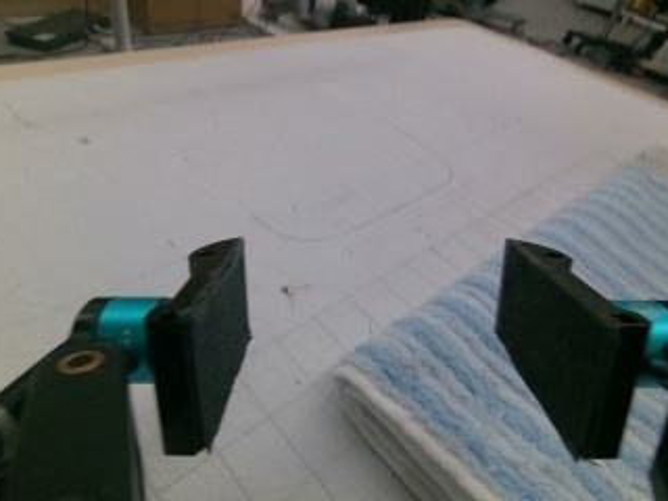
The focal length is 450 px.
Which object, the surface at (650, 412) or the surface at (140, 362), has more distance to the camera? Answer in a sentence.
That's the surface at (650, 412).

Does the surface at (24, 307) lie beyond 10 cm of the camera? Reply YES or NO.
YES.

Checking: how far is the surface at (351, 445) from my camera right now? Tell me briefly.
Somewhere near 14.8 cm.

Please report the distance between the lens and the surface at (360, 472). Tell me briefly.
14.2 cm or so.

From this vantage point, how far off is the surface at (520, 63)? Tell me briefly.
Somewhere near 50.4 cm.

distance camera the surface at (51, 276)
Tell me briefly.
17.9 cm or so.

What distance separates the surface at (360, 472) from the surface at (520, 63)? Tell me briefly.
Around 49.8 cm.

